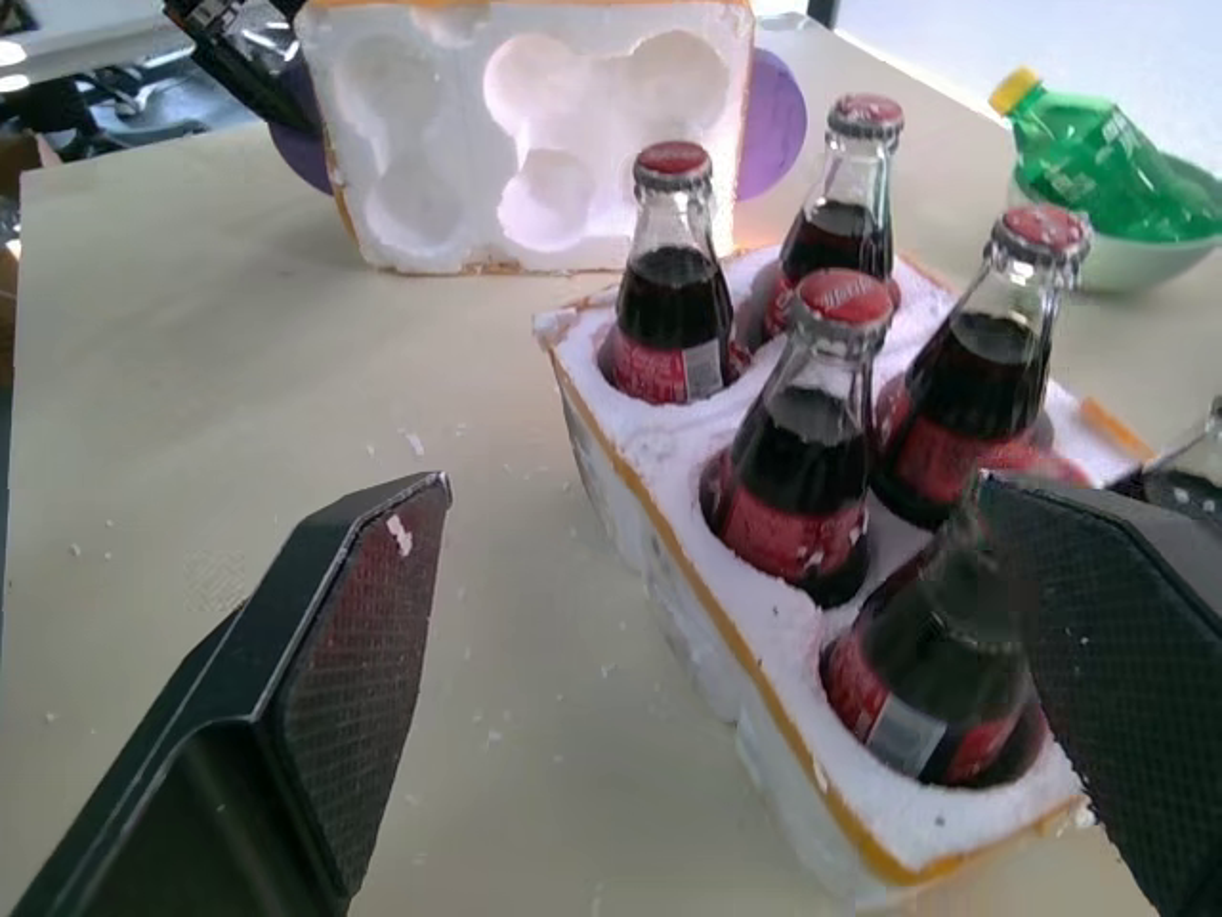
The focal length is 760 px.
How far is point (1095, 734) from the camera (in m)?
0.076
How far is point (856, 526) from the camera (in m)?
0.234
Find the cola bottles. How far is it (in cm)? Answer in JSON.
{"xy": [795, 470], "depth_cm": 21.9}
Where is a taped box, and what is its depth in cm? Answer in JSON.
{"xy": [526, 127], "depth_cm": 44.1}
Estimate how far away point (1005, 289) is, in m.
0.226
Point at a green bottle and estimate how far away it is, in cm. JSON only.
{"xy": [1098, 153], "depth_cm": 47.3}
